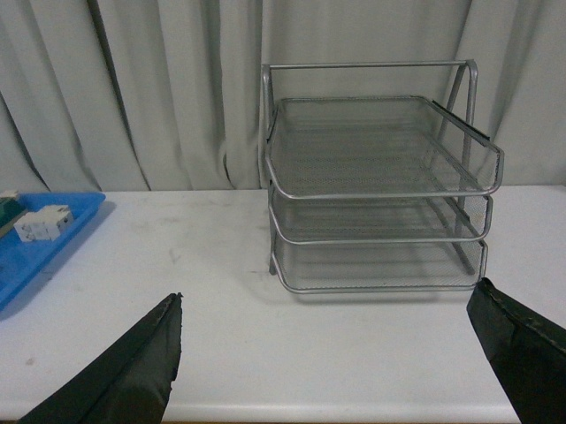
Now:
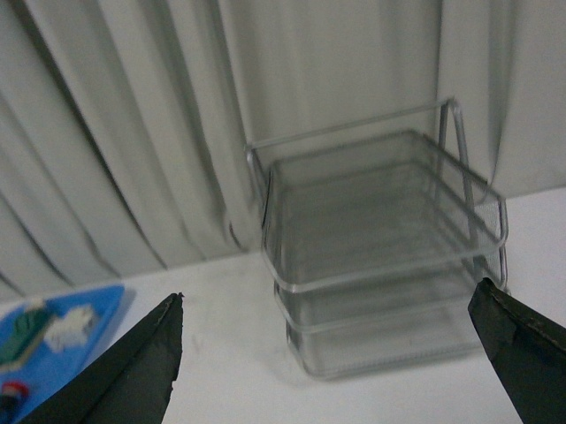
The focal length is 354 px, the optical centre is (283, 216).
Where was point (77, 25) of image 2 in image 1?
out of view
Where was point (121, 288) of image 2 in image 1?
[101, 198]
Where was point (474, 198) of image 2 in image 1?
[471, 156]
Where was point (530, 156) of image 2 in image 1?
[521, 147]
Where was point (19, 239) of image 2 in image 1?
[2, 125]
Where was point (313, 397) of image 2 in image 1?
[284, 314]
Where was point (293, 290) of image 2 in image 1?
[289, 196]
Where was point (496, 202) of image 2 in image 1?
[496, 155]
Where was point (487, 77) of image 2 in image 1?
[503, 58]
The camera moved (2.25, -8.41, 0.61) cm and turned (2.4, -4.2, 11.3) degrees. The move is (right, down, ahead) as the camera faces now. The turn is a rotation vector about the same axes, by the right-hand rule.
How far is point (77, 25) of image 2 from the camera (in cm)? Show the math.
Same point in image 1: out of view, so can't triangulate
Depth: about 47.5 cm
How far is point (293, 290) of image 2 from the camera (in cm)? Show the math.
Same point in image 1: (289, 196)
Lens distortion: small
Corrected for the turn = (289, 196) rotated by (-2.4, 4.2, -11.3) degrees = (312, 207)
Disparity in y = 207 - 290 = -83 px
Pixels from centre = 207 - 216 = -9 px
Depth = (focal length * move down - pixels from centre * move ahead) / disparity = (354 * (-8.41) - (-9) * 0.61) / (-83) = (-2977.14 - (-5.49)) / (-83) = -2971.65 / (-83) = 35.8 cm
